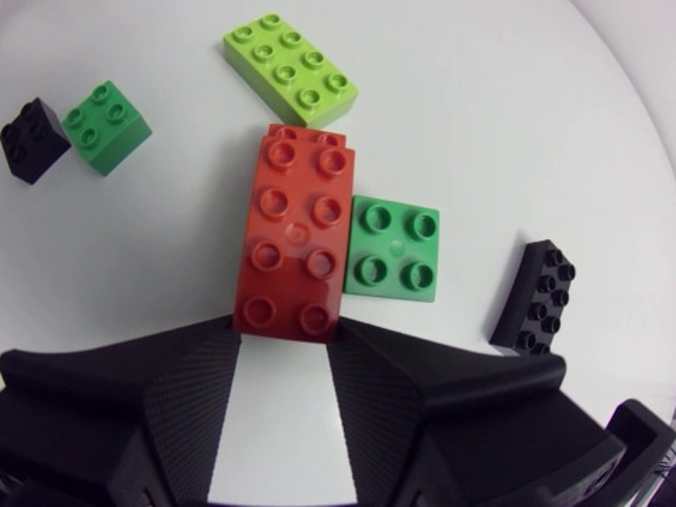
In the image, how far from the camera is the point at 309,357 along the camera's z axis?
5.18 inches

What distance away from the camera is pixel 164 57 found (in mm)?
128

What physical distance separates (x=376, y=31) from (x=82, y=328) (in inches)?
8.90

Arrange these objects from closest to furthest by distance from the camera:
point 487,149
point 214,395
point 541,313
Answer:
point 214,395 < point 541,313 < point 487,149

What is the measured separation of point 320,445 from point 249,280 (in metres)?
0.091

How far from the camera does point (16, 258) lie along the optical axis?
0.099m

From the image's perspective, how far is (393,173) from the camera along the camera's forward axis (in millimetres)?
150

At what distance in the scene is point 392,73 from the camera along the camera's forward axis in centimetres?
15.8

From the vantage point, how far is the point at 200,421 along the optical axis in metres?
0.063

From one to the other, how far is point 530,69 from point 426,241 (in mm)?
216

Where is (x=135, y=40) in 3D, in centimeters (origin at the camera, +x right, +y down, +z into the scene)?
(-11.0, -12.2, 12.4)

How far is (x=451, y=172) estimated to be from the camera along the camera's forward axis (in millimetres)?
158

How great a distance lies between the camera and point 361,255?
9.8 centimetres

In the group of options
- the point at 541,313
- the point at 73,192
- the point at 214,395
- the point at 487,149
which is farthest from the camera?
the point at 487,149

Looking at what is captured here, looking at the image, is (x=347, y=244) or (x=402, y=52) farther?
(x=402, y=52)

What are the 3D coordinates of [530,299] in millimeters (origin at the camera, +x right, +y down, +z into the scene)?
(100, 24, 144)

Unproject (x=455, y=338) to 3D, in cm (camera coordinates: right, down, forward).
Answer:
(6.0, 4.3, 15.0)

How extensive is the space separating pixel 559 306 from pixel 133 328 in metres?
0.213

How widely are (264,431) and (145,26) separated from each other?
0.226 m

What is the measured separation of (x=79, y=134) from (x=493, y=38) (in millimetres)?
280

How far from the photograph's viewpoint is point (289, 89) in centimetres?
12.3

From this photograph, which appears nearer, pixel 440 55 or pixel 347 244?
pixel 347 244

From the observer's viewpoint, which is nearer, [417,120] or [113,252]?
[113,252]
